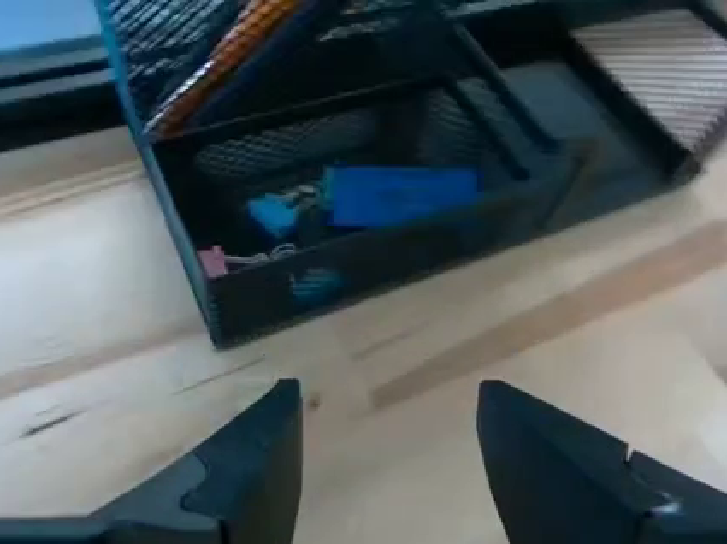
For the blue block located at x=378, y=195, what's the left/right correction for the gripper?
left by 0.1 cm

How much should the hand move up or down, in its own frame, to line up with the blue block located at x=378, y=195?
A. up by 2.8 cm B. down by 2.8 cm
A

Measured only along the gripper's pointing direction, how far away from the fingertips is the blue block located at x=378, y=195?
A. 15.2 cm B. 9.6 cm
B

